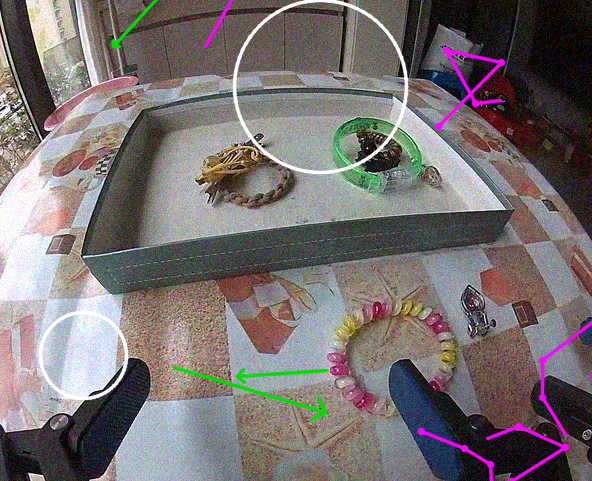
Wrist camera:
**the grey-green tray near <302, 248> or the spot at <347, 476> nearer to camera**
The spot at <347, 476>.

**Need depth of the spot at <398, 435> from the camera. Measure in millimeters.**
About 107mm.

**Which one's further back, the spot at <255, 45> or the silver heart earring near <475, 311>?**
The spot at <255, 45>.

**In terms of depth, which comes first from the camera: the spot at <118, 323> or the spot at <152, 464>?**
The spot at <152, 464>.

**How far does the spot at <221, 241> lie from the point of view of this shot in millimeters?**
About 136mm.

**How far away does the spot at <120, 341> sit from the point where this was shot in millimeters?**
About 128mm.

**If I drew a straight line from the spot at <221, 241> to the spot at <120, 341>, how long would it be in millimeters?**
About 80mm.

